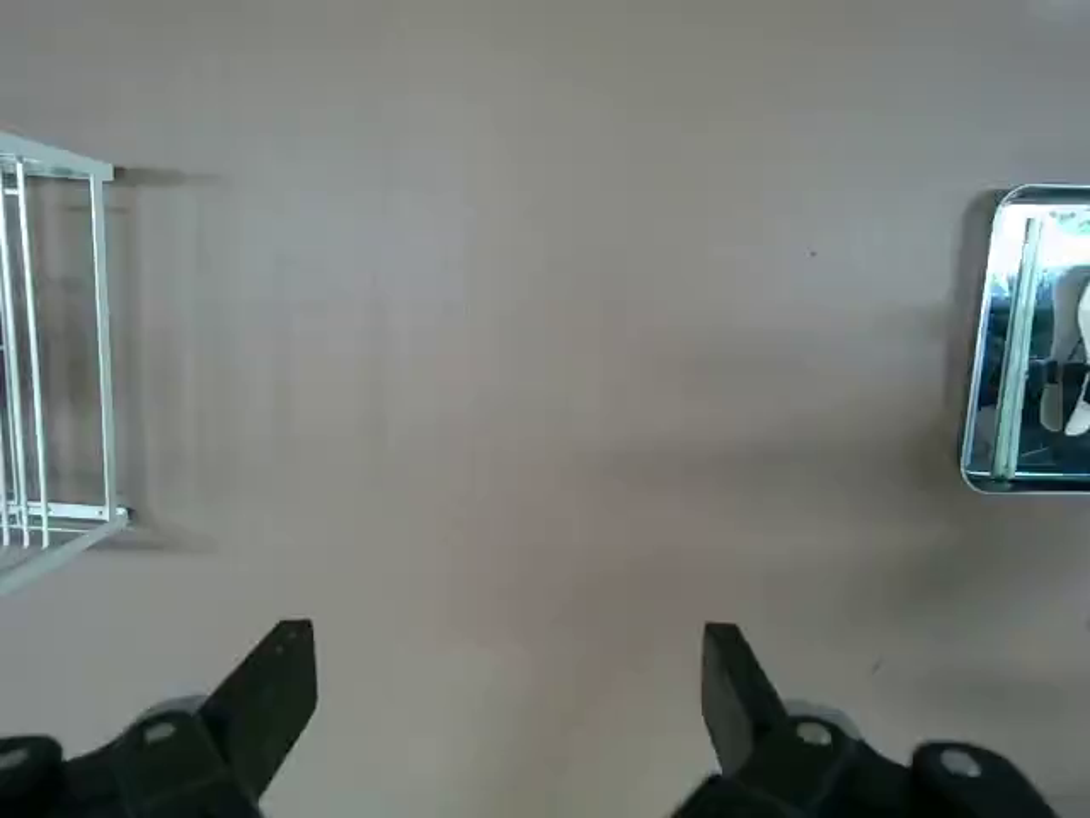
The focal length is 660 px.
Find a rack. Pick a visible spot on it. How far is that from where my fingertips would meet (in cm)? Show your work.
Where the fingertips would meet: pixel (513, 633), depth ≈ 15.6 cm
Rack: pixel (46, 529), depth ≈ 56.2 cm
Ahead = object depth - fingertip depth = 56.2 - 15.6 = 40.6 cm
Right of the fingertips ≈ -42.2 cm
Down from the fingertips ≈ 4.4 cm
Straight-line distance = √(ahead² + right² + down²) = √(40.6² + (-42.2)² + 4.4²) = 58.7 cm
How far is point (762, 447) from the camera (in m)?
0.592
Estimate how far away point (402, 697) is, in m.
0.629
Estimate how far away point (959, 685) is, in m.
0.630
